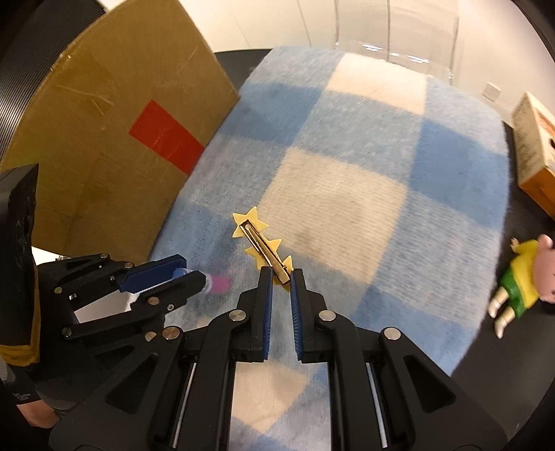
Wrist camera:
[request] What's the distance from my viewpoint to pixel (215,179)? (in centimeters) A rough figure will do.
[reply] Looks like 24cm.
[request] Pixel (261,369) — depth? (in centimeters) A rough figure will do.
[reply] I'd estimate 18cm.
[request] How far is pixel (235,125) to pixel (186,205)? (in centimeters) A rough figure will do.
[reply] About 12cm apart.
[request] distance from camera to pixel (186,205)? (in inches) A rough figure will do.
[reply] 10in from the camera.
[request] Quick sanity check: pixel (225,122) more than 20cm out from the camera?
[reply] yes
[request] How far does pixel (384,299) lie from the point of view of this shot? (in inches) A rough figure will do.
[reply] 6in.
